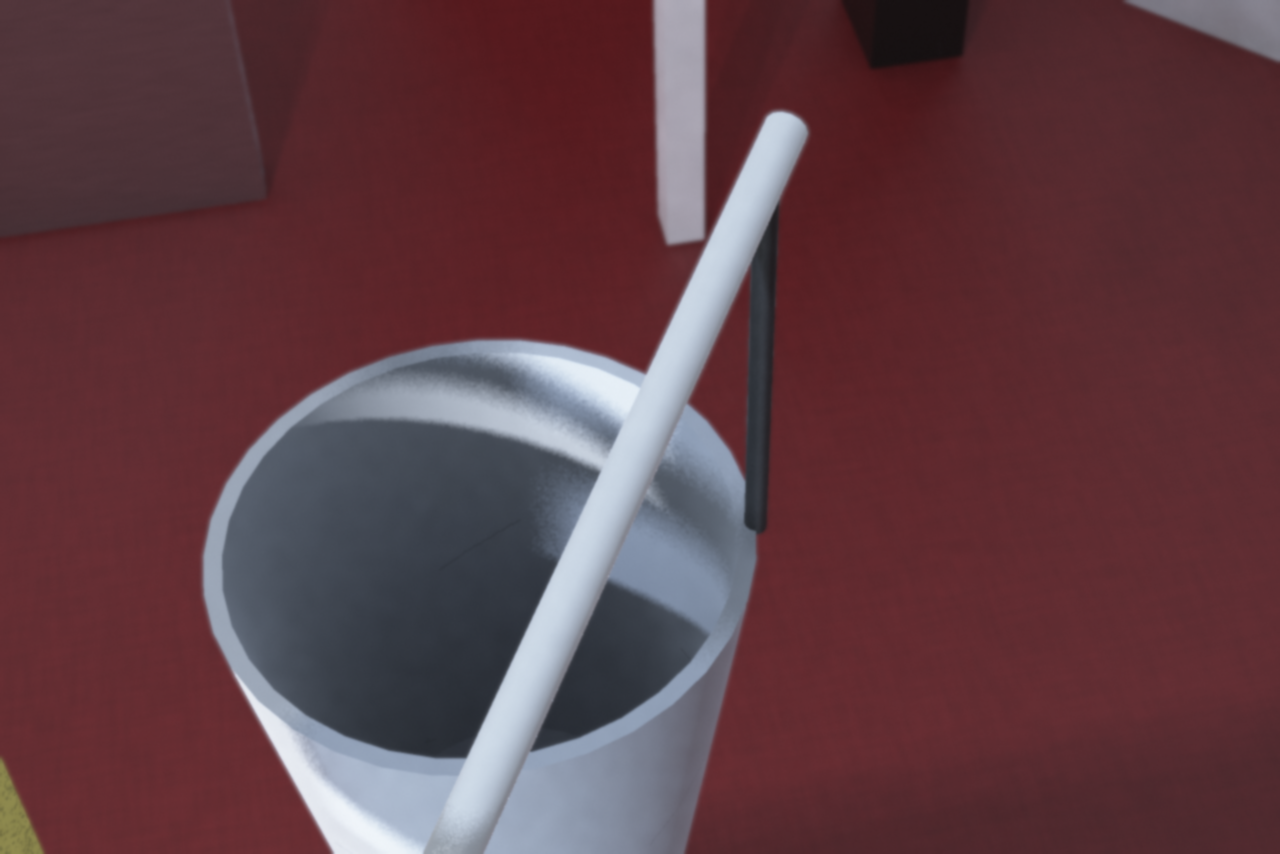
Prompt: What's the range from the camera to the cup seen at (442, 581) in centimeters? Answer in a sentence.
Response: In this image, the depth of the cup seen at (442, 581) is roughly 39.9 centimetres.

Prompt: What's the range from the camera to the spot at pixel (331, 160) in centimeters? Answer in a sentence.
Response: In this image, the depth of the spot at pixel (331, 160) is roughly 216.8 centimetres.

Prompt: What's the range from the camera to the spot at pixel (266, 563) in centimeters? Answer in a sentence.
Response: In this image, the depth of the spot at pixel (266, 563) is roughly 35.7 centimetres.

